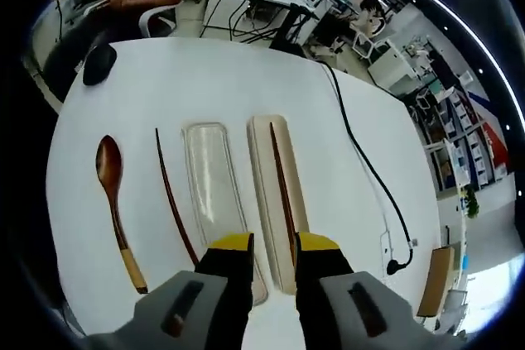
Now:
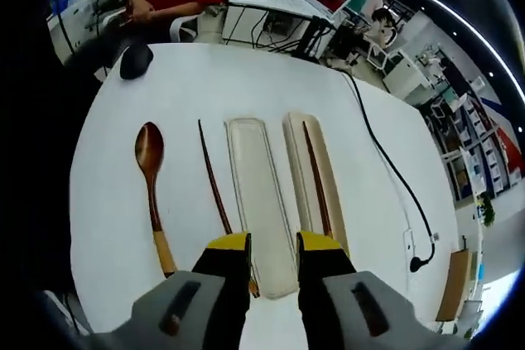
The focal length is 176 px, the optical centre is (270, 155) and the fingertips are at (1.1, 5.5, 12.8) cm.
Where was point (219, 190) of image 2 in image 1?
[176, 203]
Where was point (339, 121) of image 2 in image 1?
[313, 117]
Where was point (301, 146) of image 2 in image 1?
[266, 149]
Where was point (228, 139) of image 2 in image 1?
[185, 148]
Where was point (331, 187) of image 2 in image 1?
[297, 191]
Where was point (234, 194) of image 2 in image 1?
[192, 205]
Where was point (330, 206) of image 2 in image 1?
[295, 212]
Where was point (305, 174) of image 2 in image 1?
[268, 179]
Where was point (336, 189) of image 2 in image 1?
[301, 194]
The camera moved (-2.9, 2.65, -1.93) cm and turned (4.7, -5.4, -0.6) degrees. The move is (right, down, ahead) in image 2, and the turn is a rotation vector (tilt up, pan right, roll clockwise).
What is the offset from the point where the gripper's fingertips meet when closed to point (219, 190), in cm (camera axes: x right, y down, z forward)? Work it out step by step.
Same point in image 1: (176, 203)
Lens distortion: too large to triangulate
Estimated depth: about 19.4 cm
Right of the camera: about -5.9 cm
Down from the camera: about 4.0 cm
From the fingertips = (right, down, depth) - fingertips = (-5.9, 4.0, 19.4) - (1.1, 5.5, 12.8) = (-7.0, -1.5, 6.6) cm
Would the fingertips close on that exact spot? no
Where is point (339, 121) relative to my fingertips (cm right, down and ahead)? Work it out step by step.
Same point in image 1: (313, 117)
Lens distortion: too large to triangulate
Estimated depth: about 32.5 cm
Right of the camera: about 13.6 cm
Down from the camera: about -6.7 cm
From the fingertips = (right, down, depth) - fingertips = (13.6, -6.7, 32.5) - (1.1, 5.5, 12.8) = (12.5, -12.2, 19.7) cm
Would the fingertips close on that exact spot? no
